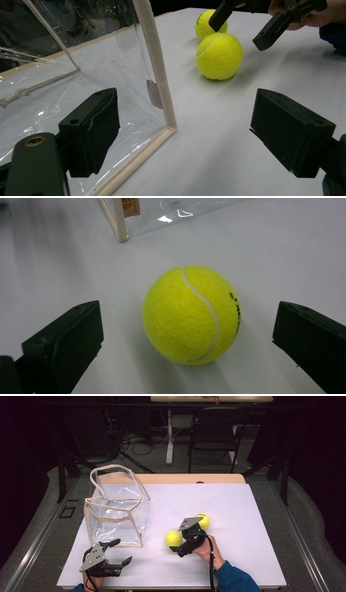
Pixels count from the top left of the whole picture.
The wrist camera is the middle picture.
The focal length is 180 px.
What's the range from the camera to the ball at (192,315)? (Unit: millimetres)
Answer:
92 millimeters
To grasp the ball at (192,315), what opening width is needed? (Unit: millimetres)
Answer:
59 millimeters
